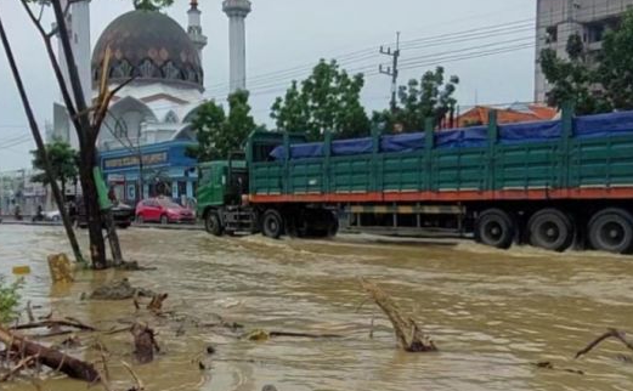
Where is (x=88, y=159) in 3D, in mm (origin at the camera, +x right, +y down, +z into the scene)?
(-3396, -531, 11559)

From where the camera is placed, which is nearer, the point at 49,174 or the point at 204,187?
the point at 49,174

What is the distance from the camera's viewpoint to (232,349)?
579 centimetres

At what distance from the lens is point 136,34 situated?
50744 millimetres

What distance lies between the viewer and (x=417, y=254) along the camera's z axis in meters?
15.4

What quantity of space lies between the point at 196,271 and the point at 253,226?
397 inches

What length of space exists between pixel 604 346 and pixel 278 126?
1043 inches

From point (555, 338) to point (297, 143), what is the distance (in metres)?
15.3

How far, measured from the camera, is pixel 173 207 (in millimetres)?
32034

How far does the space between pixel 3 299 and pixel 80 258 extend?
594cm

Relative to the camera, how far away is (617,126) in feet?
46.0

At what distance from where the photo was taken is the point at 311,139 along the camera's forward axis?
2848cm

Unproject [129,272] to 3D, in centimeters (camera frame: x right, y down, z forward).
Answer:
(-286, 120, 1177)

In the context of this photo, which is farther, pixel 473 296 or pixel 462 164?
pixel 462 164

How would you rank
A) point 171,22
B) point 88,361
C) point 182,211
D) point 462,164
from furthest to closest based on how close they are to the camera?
point 171,22
point 182,211
point 462,164
point 88,361

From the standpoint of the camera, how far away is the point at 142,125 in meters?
49.1

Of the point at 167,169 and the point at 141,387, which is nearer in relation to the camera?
the point at 141,387

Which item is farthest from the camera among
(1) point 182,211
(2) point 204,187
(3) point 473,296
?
(1) point 182,211

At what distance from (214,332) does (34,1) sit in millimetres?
7704

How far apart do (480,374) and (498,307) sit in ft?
10.2

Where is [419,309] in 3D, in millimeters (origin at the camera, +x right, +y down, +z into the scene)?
(1120, 1231, 7908)

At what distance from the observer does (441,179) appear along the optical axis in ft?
55.7

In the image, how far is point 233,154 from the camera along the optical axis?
23.8 metres
